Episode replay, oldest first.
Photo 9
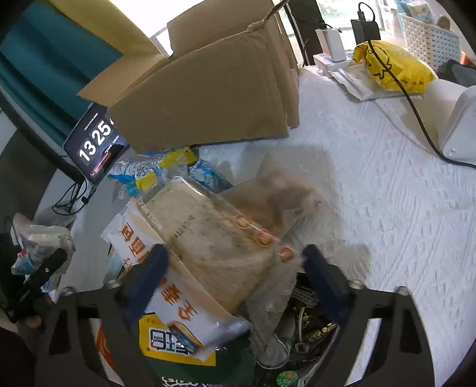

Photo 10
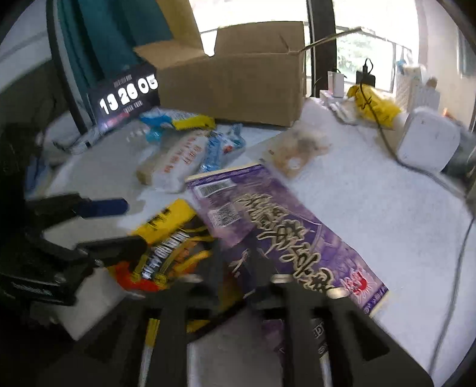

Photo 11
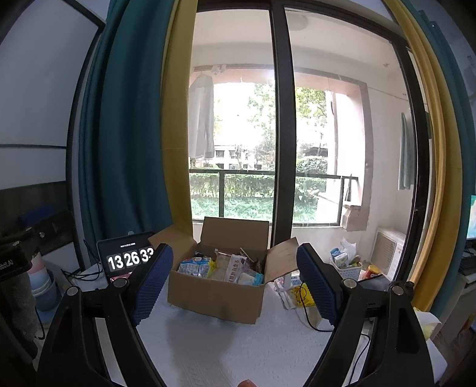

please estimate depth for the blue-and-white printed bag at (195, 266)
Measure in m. 0.524
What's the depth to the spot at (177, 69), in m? 0.613
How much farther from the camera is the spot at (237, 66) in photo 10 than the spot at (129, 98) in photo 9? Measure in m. 0.042
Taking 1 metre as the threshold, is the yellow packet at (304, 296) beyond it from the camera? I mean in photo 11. Nope.
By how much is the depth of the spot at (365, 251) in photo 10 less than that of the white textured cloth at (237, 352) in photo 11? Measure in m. 0.192
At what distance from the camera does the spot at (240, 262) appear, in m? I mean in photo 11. 0.533
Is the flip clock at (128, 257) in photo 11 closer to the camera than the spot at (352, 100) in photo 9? Nope.
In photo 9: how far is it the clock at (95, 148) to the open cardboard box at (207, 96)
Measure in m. 0.415
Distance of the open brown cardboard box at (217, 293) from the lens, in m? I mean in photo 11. 0.441
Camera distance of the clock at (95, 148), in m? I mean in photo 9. 0.389
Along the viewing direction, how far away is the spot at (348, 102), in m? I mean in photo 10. 0.294
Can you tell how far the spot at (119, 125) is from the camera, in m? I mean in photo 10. 0.440
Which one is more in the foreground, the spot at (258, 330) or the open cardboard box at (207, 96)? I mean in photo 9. spot at (258, 330)
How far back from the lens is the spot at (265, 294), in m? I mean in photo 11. 0.568
